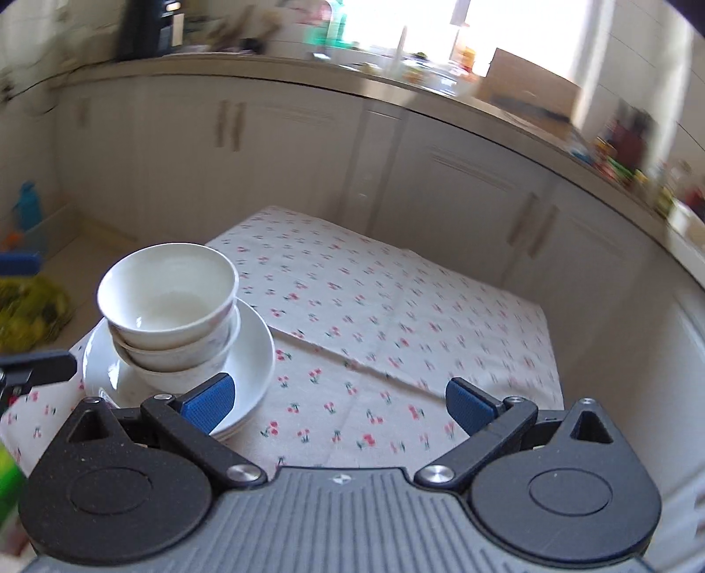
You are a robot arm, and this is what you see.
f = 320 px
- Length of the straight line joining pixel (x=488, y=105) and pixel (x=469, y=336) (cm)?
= 86.3
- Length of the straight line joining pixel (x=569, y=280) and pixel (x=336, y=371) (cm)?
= 71.1
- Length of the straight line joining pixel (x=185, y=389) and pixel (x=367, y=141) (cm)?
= 67.6
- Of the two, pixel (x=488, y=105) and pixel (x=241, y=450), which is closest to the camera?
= pixel (x=241, y=450)
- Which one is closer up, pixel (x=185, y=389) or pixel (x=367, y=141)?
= pixel (x=185, y=389)
